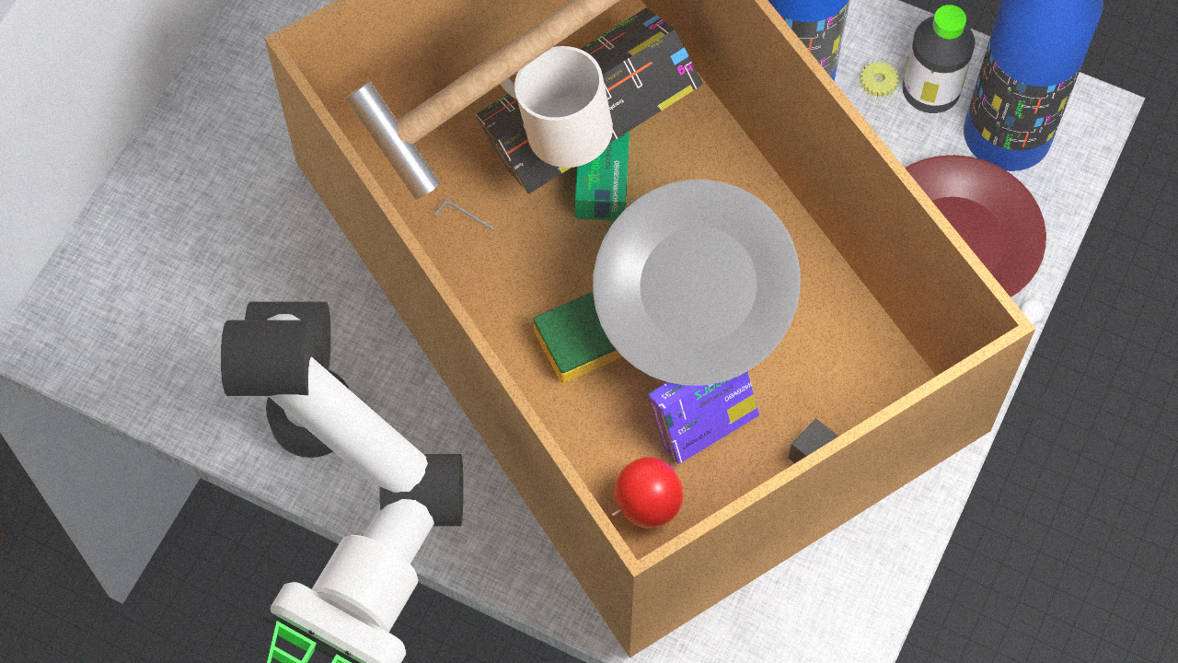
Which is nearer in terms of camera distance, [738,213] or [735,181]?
[738,213]

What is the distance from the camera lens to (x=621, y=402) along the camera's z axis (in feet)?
6.400

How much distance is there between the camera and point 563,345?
1.944m

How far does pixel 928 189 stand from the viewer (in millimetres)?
2041

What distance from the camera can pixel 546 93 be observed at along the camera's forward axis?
1.948 meters

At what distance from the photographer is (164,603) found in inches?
102.30

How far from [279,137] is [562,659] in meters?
0.817

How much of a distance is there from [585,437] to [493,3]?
43.2 cm

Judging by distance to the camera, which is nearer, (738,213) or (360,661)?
(360,661)

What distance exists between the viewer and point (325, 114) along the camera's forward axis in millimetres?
1833

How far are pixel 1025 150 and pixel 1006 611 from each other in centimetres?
77.6

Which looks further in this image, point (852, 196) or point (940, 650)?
point (940, 650)

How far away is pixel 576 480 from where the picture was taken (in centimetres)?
168.5

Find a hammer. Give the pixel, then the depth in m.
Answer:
(461, 93), 1.867 m

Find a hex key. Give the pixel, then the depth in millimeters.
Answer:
(463, 211), 2035 millimeters

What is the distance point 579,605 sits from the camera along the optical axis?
186.9cm

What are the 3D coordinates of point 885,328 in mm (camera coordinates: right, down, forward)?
(281, -3, 1983)

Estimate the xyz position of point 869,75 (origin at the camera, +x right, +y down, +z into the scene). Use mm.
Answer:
(281, -257, 2099)

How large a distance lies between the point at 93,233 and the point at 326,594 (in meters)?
0.534
